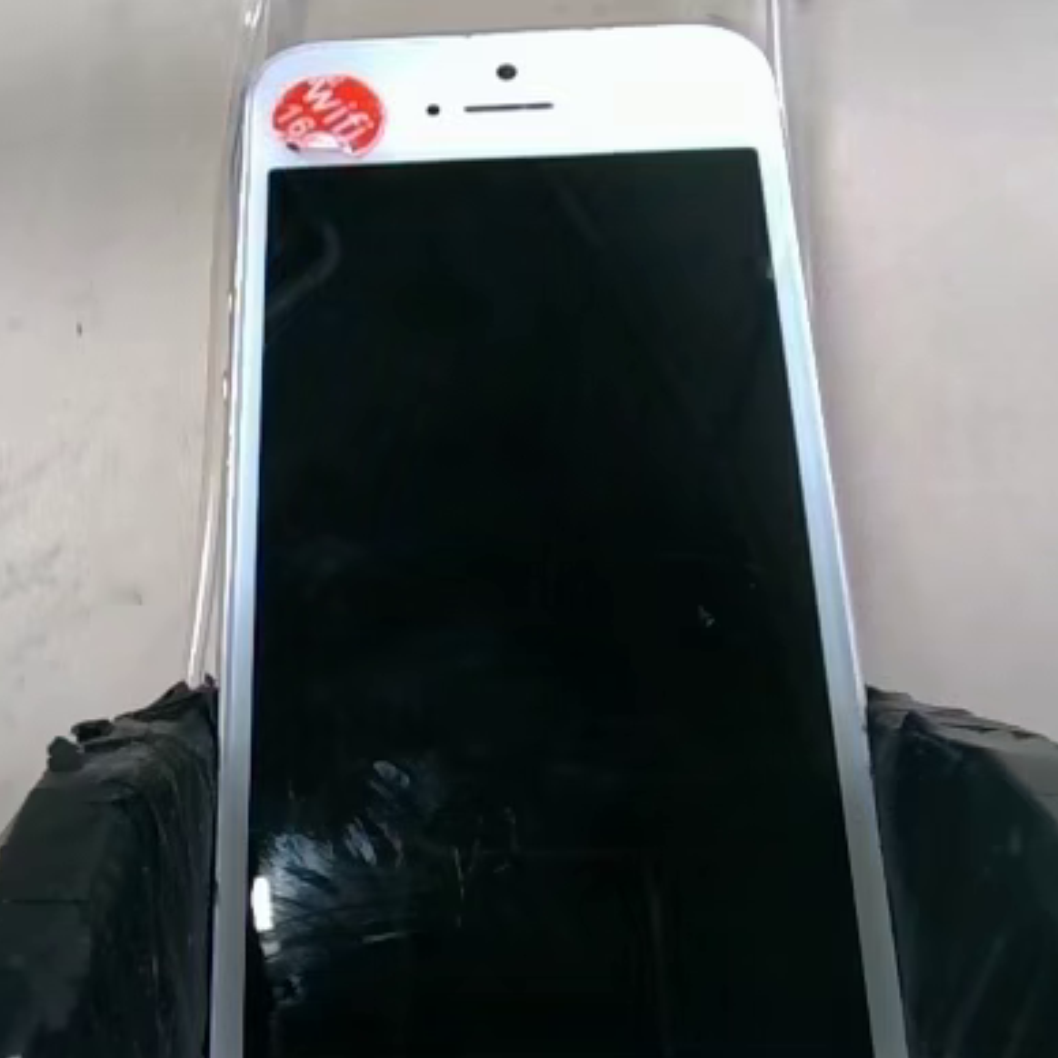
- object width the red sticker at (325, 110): 1.1 cm.
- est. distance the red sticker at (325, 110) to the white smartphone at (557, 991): 9.0 cm.
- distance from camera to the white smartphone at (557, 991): 8.6 cm.
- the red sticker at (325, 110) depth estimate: 11.2 cm.
